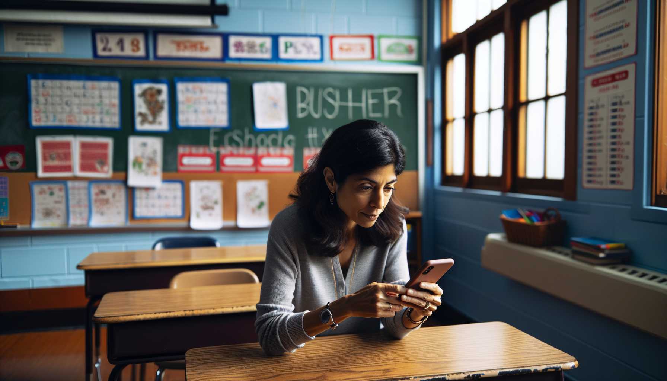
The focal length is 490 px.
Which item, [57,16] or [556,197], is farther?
[57,16]

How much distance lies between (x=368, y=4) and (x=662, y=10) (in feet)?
8.04

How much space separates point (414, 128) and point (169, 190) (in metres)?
2.00

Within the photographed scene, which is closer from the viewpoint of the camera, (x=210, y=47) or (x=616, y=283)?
(x=616, y=283)

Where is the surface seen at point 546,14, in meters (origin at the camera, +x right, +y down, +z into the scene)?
(1.15, -0.95, 2.64)

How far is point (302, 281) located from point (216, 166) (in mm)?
2509

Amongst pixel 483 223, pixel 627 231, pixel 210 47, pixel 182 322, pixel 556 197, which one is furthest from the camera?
pixel 210 47

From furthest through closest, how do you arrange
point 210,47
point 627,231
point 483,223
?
point 210,47 > point 483,223 > point 627,231

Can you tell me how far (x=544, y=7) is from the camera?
264cm

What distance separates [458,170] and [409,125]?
0.59 meters

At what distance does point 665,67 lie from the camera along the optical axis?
6.01 feet

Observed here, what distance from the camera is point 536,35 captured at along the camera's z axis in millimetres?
2738

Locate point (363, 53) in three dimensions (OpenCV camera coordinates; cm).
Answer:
(24, -110, 391)

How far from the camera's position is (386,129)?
1.35 metres

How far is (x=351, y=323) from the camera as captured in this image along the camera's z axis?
4.79ft

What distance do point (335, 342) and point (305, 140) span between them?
2.70m

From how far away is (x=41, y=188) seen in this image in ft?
11.6

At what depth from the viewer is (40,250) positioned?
3541mm

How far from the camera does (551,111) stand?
2582mm

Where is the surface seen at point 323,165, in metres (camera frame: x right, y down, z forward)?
(-0.03, -0.07, 1.40)

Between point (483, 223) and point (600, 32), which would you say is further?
point (483, 223)

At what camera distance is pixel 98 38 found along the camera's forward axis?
11.7ft

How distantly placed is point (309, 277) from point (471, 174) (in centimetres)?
235
